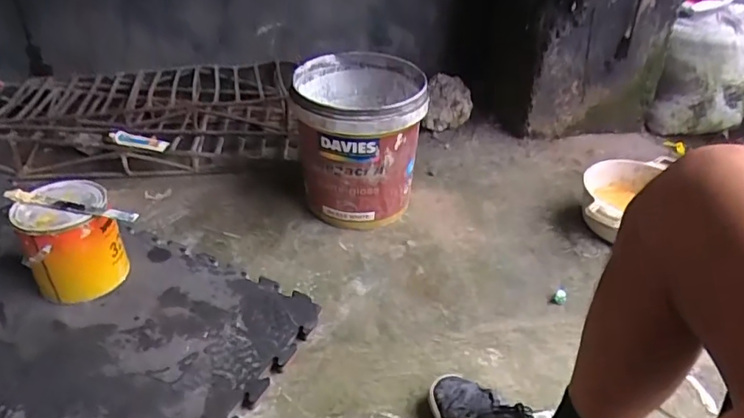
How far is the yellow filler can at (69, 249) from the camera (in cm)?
97.3
